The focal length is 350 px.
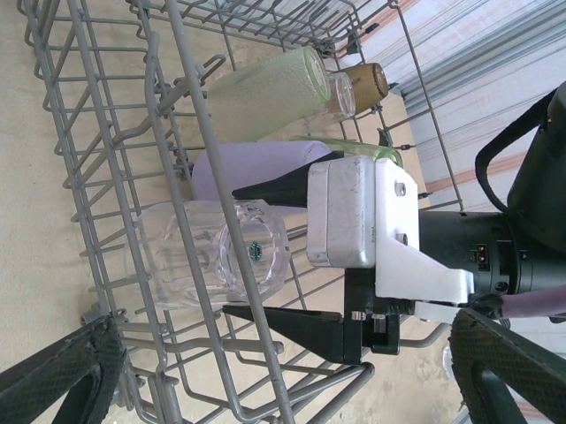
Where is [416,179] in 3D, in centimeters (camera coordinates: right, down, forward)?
(31.7, -7.0, 79.8)

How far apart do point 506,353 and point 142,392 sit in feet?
1.072

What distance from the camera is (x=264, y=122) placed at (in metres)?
0.363

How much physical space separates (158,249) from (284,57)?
0.739 feet

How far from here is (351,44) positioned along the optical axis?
595 mm

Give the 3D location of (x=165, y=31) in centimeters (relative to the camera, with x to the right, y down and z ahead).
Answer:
(-14.2, -22.3, 42.7)

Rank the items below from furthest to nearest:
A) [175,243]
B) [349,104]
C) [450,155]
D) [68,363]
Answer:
[450,155]
[349,104]
[175,243]
[68,363]

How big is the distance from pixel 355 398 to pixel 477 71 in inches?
29.59

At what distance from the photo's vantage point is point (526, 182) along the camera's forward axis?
163 millimetres

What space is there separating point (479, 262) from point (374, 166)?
89 mm

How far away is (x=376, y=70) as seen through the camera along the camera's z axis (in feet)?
1.557

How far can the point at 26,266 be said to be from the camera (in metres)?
0.281

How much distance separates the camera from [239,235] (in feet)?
0.444

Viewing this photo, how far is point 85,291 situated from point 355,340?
247 mm

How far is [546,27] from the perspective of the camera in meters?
0.692

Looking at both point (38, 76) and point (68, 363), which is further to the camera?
point (38, 76)

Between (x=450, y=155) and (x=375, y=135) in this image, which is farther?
(x=450, y=155)

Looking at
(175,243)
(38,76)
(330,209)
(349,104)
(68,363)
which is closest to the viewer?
(68,363)

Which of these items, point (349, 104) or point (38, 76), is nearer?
point (38, 76)

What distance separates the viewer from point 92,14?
36.8cm

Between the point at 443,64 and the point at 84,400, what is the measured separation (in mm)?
940

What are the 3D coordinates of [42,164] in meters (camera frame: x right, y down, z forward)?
(-0.212, -0.040, 0.306)

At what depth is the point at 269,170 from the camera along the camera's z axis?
11.58 inches
